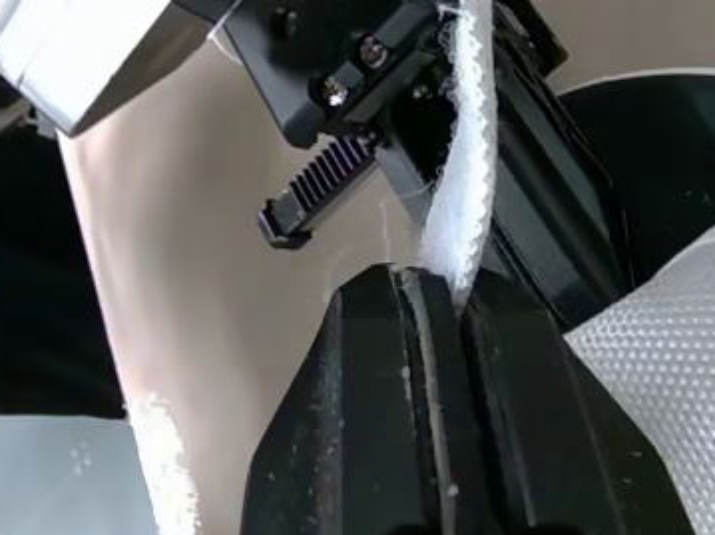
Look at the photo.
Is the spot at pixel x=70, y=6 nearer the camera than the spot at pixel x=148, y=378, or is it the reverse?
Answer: spot at pixel x=70, y=6
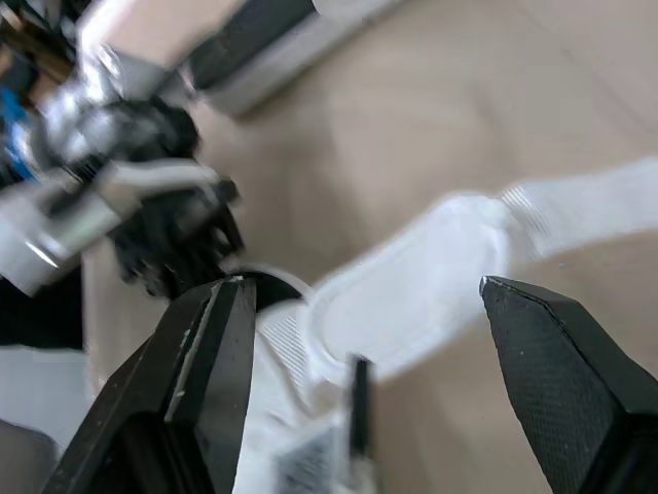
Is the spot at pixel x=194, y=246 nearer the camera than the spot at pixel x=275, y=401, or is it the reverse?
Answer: spot at pixel x=275, y=401
